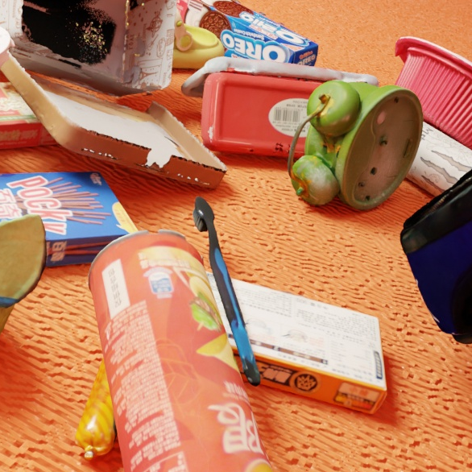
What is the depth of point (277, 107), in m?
0.712
